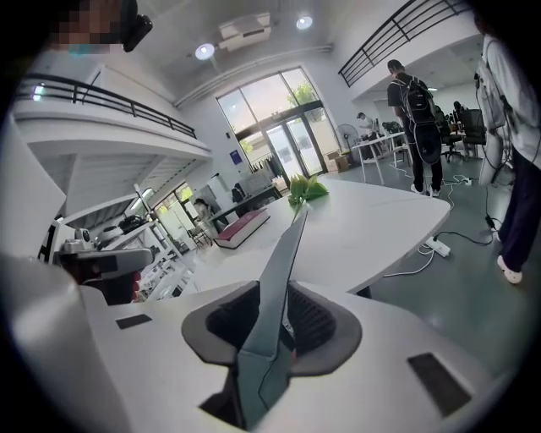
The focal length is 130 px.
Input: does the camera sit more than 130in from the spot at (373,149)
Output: no
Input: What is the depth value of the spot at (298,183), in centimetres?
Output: Roughly 50.0cm from the viewpoint.
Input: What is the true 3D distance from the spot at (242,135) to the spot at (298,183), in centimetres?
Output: Straight line: 460.1cm.
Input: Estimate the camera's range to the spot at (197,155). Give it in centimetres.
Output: Close to 308.8cm.
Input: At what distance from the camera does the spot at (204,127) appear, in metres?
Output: Its depth is about 3.544m.
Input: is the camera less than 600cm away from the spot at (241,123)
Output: yes
